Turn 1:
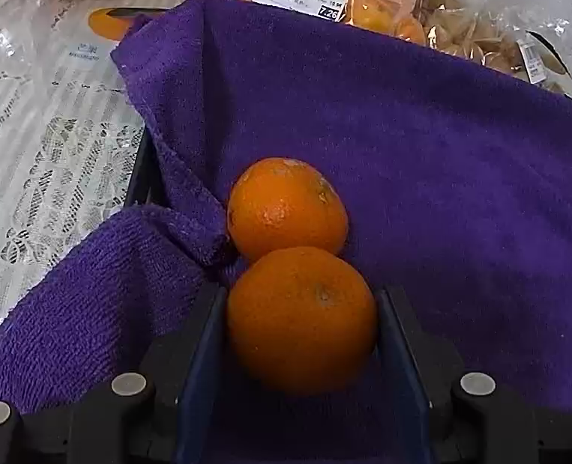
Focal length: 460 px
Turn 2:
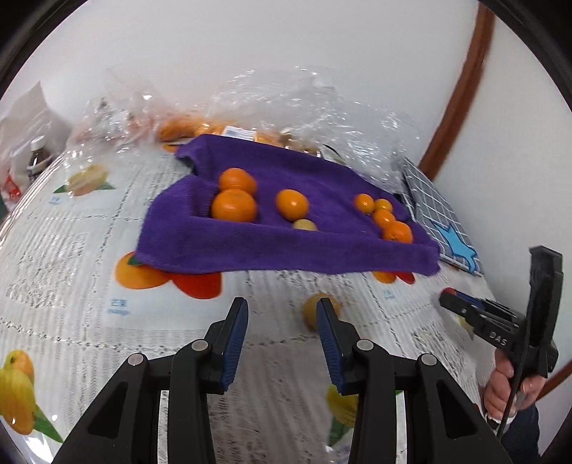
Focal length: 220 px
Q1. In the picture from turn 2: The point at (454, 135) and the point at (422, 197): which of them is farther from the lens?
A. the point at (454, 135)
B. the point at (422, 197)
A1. A

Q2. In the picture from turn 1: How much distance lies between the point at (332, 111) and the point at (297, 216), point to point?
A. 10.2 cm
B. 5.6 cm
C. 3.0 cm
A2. A

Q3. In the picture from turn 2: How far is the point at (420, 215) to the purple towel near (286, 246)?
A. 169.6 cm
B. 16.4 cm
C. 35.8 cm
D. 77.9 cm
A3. C

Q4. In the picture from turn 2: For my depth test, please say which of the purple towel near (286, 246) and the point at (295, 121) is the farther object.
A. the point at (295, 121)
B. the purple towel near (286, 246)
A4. A

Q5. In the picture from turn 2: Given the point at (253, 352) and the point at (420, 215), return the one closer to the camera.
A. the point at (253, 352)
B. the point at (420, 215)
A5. A

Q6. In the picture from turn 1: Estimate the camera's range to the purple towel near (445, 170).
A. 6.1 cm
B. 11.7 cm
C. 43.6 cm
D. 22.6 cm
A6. D

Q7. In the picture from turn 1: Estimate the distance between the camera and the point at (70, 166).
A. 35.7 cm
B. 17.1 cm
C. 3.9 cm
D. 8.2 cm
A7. B

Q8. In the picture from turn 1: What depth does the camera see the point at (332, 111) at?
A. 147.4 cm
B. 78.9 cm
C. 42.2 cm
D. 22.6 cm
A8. D

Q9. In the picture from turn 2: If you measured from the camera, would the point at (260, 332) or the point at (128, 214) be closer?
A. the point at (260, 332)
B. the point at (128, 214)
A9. A

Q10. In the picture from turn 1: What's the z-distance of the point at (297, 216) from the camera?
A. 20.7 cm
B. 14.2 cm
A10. B

